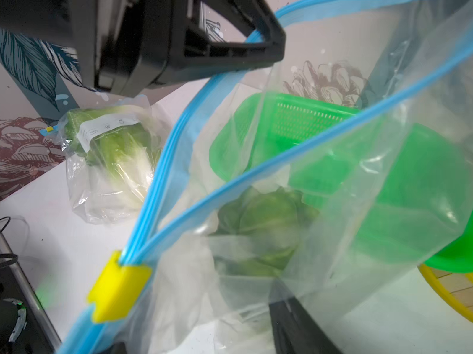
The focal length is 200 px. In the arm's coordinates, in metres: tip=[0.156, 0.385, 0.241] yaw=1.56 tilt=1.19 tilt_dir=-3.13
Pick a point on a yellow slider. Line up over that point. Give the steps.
Yellow slider: at (118, 291)
Where the gripper would land: (216, 337)
Error right in the image ≈ -0.028 m
Error up in the image ≈ -0.010 m (as if seen from straight overhead; perspective puts the point's pixel above the landing spot)
Image right, in the arm's axes = (cos(yaw), sin(yaw)) = (cos(1.56), sin(1.56)) = (0.011, 1.000)
Image up, in the arm's axes = (-sin(yaw), cos(yaw)) = (-1.000, 0.011)
Move = error right × image right + error up × image up = -0.028 × (0.011, 1.000) + (-0.010) × (-1.000, 0.011) = (0.010, -0.028) m
New position = tip + move = (0.156, 0.385) + (0.010, -0.028) = (0.166, 0.357) m
Length of the move = √(0.010² + (-0.028)²) = 0.030 m
Lined up already (within 0.02 m)? 0.030 ≥ 0.02, so no
